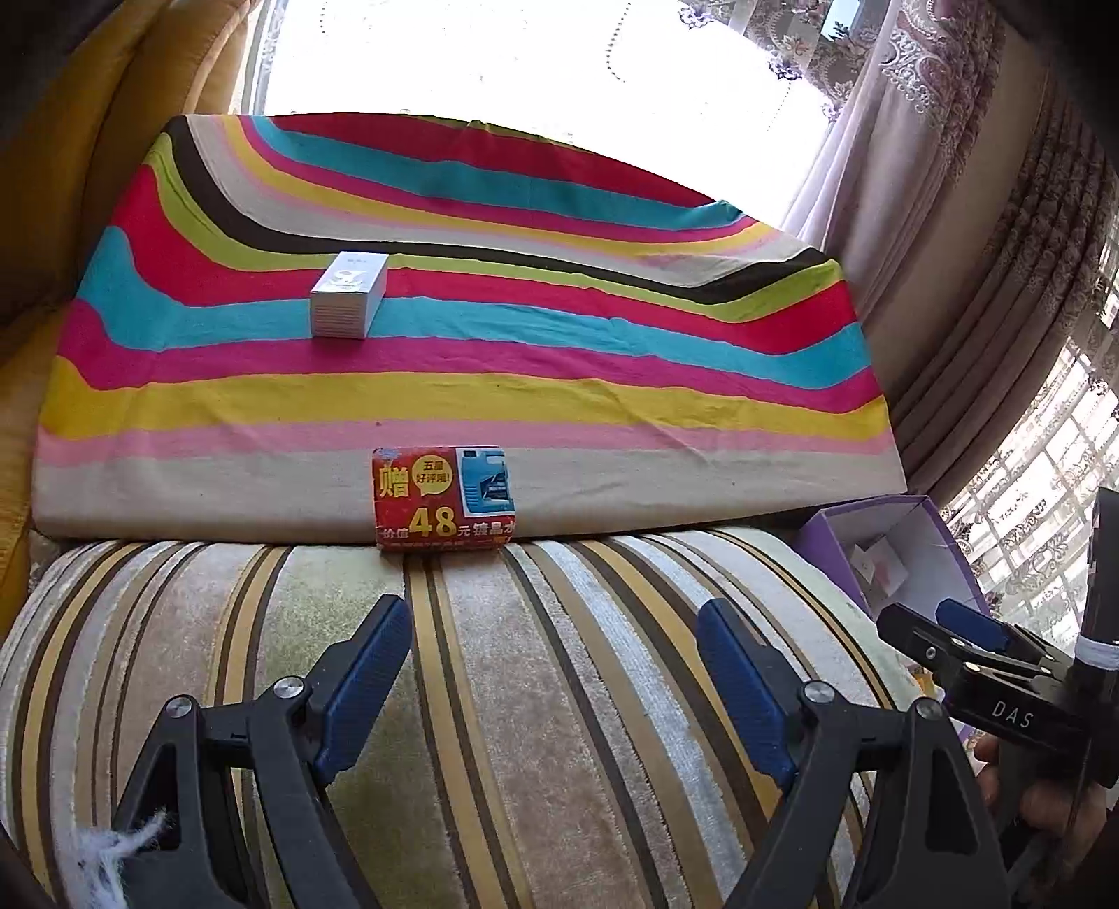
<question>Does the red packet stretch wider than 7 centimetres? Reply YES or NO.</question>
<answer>NO</answer>
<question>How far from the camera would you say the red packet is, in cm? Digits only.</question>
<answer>16.6</answer>
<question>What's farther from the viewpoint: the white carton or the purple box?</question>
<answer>purple box</answer>
